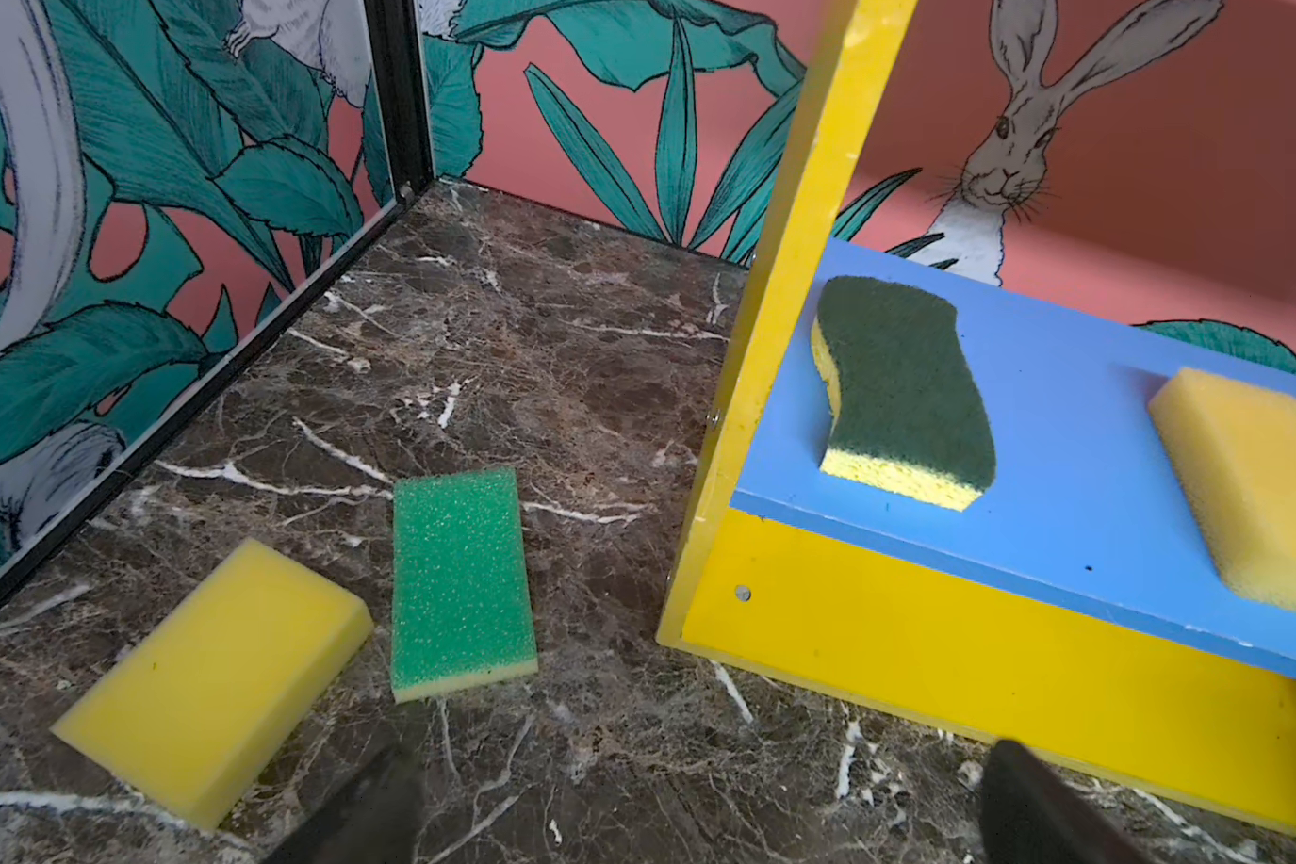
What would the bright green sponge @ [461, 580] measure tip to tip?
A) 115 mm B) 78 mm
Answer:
A
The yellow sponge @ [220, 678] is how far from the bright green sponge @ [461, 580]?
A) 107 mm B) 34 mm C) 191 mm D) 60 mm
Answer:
A
